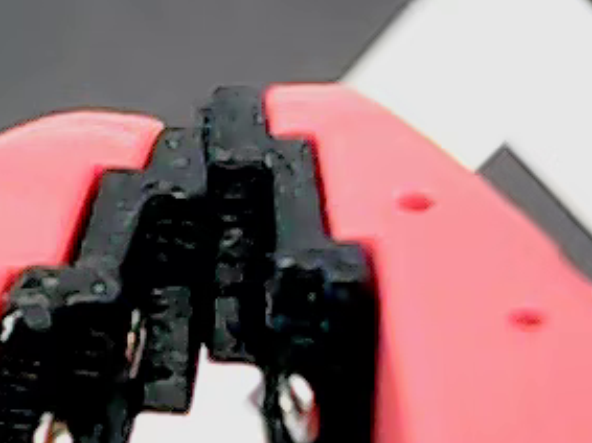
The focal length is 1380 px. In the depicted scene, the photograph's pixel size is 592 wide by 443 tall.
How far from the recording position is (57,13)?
0.182 metres

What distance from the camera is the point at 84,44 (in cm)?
18.3

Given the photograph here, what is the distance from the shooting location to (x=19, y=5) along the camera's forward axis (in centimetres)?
18.3

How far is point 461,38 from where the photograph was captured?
0.571 feet
